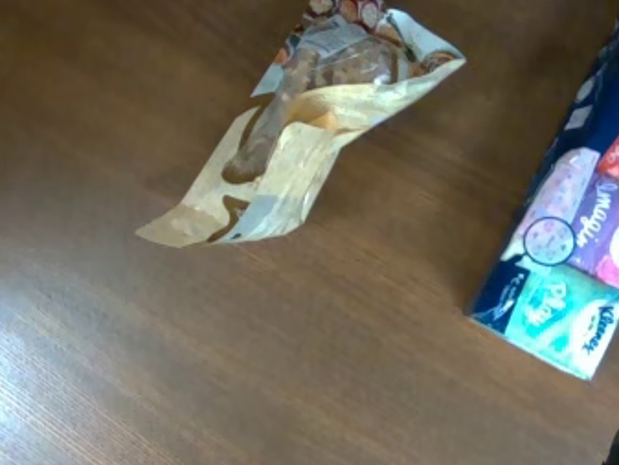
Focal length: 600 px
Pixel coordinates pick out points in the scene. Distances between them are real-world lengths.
Query: What's the spatial distance between the spot at (x=221, y=447) and the spot at (x=219, y=362)?
Result: roughly 5.7 centimetres
Query: Quick check: how far is the spot at (x=555, y=140) from the spot at (x=10, y=445)?
Result: roughly 42.1 centimetres
Query: Please report the distance between the lens and the spot at (x=6, y=445).
Result: roughly 41.4 centimetres
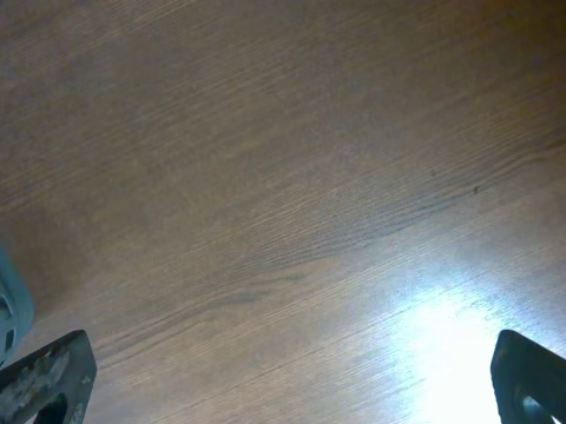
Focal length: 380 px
Query: What's the spatial distance between the spot at (x=192, y=329) and the spot at (x=56, y=156)?
Result: roughly 20.6 centimetres
Query: Quick check: how far is the spot at (x=344, y=240) from the spot at (x=318, y=340)?
Result: roughly 10.3 centimetres
Query: Please report the distance between the lens and the spot at (x=318, y=340).
Result: roughly 37.9 centimetres
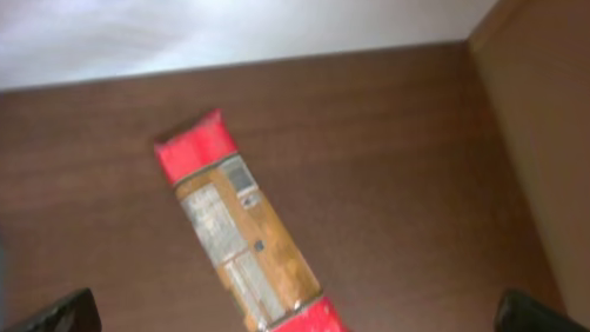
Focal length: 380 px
Query: What's the spatial distance between the spot at (x=248, y=246) and the spot at (x=343, y=78)?
Result: roughly 25.8 centimetres
Query: Quick check: how far is the spot at (x=509, y=123) from the spot at (x=293, y=166)?
Result: roughly 29.9 centimetres
Query: Please report the distance between the lens and the spot at (x=196, y=211).
Result: roughly 41.2 centimetres
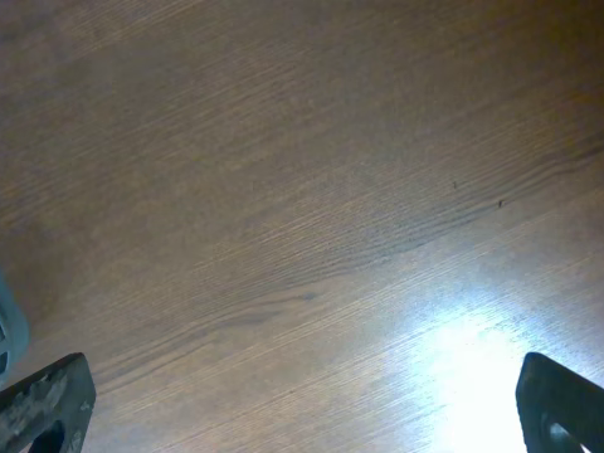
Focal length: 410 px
Query: What's the spatial distance between the spot at (x=483, y=332) and the spot at (x=5, y=263)?
Result: roughly 43.8 centimetres
Query: Quick check: how far is the spot at (x=556, y=322) from the spot at (x=233, y=208)?
Result: roughly 32.5 centimetres
Query: Please report the distance between the lens and the spot at (x=233, y=208).
Result: roughly 36.3 centimetres
